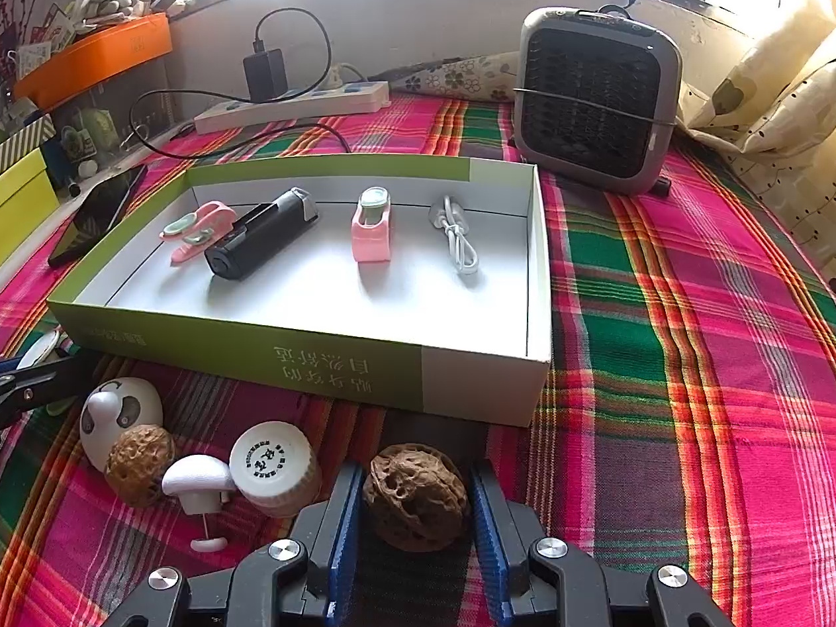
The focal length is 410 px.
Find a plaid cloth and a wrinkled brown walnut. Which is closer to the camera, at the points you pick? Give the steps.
Plaid cloth: pixel (714, 426), depth ≈ 13.3 cm
Wrinkled brown walnut: pixel (413, 488), depth ≈ 10.3 cm
Compare the depths: 10.3 < 13.3
Answer: wrinkled brown walnut
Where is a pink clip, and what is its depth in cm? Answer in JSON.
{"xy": [207, 225], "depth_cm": 20.9}
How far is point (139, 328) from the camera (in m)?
0.142
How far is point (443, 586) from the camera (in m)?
0.107
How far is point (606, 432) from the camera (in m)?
0.136
